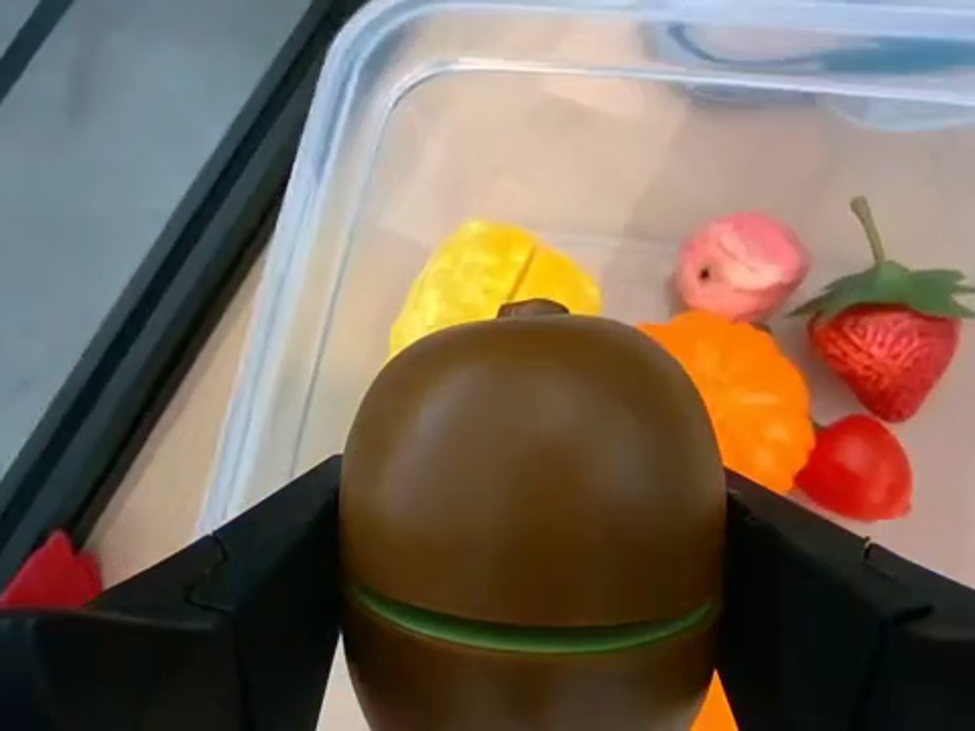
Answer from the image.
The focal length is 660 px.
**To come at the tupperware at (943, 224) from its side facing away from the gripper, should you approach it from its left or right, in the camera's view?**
right

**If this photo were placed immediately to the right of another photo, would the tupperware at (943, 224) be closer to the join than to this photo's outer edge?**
no

